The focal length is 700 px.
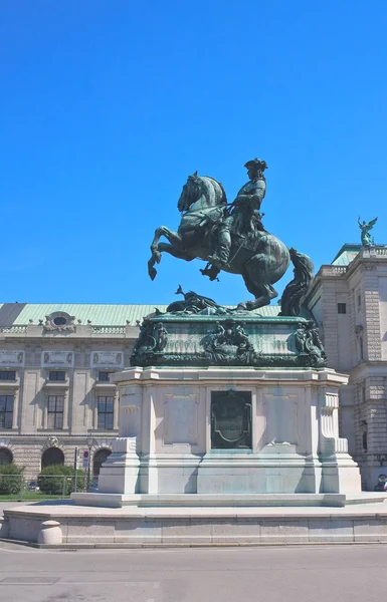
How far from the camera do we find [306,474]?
14.7m

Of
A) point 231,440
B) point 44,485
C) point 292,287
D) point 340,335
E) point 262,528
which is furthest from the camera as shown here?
point 340,335

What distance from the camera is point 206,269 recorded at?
18.1 meters

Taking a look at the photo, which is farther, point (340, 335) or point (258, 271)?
point (340, 335)

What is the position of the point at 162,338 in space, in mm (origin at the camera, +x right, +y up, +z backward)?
(-700, -847, -15812)

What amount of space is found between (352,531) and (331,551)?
99 centimetres

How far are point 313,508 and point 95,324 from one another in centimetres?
6739

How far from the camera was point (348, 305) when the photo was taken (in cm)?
7044

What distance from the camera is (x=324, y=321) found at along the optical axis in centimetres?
7056

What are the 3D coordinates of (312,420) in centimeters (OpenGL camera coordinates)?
(256, -259, -1516)

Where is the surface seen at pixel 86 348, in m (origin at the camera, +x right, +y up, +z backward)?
(-11.42, -5.12, -75.44)

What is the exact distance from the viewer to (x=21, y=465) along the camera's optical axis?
232 ft

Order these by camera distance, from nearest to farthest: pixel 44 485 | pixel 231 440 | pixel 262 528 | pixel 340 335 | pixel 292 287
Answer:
pixel 262 528
pixel 231 440
pixel 292 287
pixel 44 485
pixel 340 335

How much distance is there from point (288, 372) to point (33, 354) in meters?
62.8

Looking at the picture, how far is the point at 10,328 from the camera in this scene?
75938mm

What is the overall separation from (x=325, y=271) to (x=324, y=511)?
5935 centimetres

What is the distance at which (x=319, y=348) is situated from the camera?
53.0 feet

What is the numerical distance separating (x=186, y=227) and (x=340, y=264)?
60070mm

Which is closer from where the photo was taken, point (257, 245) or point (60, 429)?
point (257, 245)

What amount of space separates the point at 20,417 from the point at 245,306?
2358 inches

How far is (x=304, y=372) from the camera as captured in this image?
1538 centimetres

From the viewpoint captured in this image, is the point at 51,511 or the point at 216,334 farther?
the point at 216,334

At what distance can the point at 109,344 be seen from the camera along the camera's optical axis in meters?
75.1
